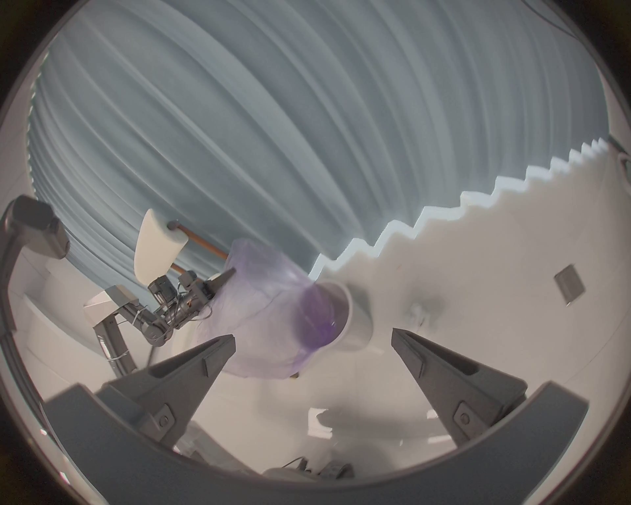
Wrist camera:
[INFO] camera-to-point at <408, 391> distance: 15.0 inches
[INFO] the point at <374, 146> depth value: 18.3 inches
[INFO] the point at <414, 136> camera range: 16.8 inches
